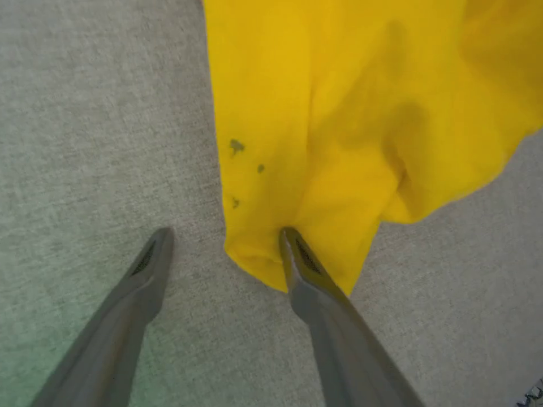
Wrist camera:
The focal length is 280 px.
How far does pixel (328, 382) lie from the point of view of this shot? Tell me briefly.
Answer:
Pixel (328, 382) lies at roughly 65mm from the camera.
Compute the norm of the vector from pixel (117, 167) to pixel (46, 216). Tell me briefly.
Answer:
A string stretched from pixel (117, 167) to pixel (46, 216) would measure 26mm.
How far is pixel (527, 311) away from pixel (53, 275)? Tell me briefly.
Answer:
The distance separating pixel (527, 311) and pixel (53, 275) is roughly 222mm.
